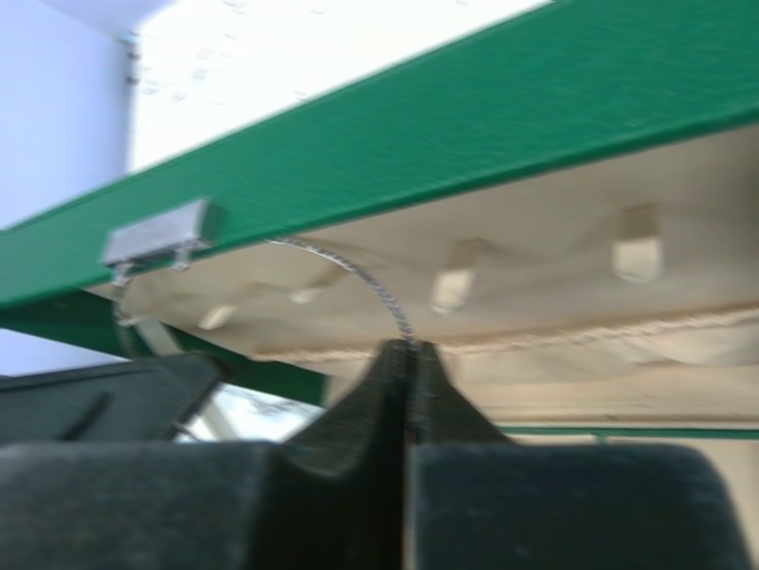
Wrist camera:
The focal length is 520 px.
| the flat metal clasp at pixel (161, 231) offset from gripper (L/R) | 4.7 centimeters to the left |
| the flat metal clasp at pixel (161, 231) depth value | 9.8 centimeters |
